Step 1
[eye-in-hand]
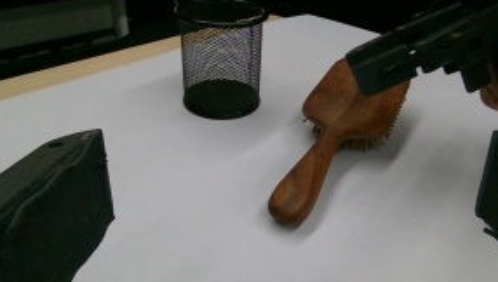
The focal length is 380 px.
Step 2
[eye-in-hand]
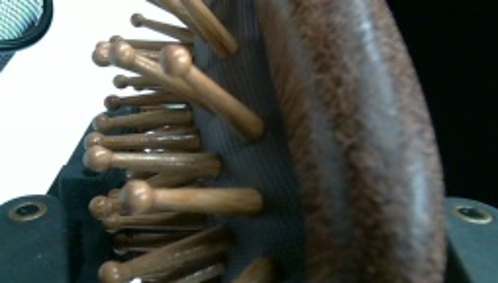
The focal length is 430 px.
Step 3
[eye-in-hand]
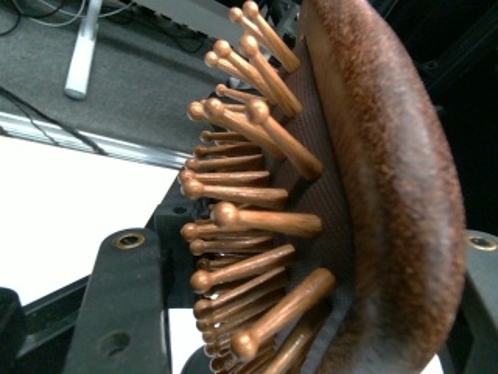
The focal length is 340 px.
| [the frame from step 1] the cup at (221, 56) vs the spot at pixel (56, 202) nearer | the spot at pixel (56, 202) |
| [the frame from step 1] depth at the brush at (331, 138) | 310 millimeters |
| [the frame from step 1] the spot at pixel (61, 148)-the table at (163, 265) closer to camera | the spot at pixel (61, 148) |
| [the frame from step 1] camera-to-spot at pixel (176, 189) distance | 298 millimeters |
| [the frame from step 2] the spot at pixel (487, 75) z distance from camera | 989 millimeters |
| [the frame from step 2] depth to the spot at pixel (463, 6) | 1007 millimeters |
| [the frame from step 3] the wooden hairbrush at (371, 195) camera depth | 55 millimeters |
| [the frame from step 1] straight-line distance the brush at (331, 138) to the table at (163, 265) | 163 millimeters |
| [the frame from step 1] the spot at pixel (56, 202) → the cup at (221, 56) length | 291 millimeters |
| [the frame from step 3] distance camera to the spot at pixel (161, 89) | 1539 millimeters |
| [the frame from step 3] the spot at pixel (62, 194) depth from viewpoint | 328 millimeters |
